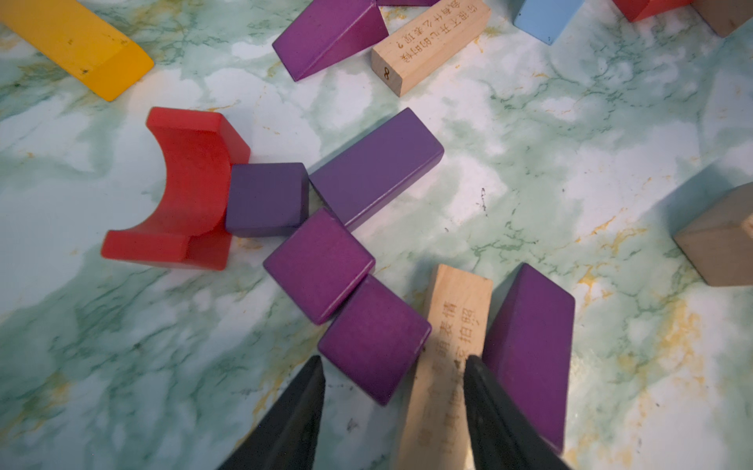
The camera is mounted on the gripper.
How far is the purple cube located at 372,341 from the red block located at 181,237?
76 millimeters.
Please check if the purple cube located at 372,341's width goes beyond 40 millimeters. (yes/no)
No.
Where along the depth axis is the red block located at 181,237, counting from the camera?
94 millimeters.
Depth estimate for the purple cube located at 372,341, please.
91 millimeters.
